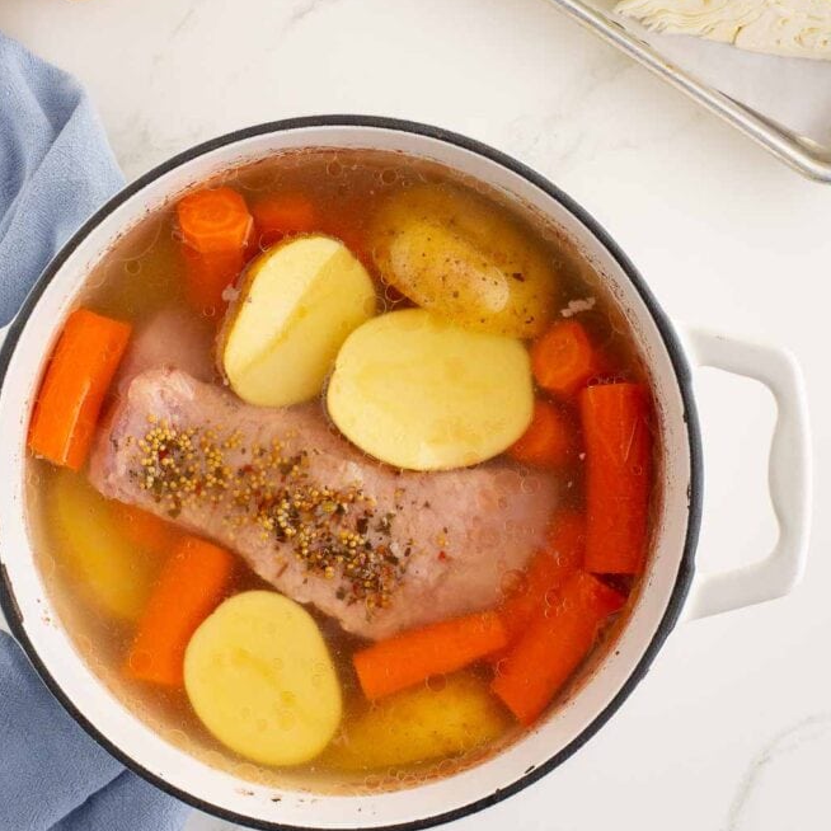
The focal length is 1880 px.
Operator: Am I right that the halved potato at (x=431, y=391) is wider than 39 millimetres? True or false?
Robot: True
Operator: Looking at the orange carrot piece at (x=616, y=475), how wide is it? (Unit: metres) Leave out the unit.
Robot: 0.024
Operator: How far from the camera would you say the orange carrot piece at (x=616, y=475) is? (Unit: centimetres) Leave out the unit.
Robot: 70.2
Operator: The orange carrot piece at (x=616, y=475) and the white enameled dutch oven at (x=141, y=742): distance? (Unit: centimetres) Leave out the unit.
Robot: 20.1
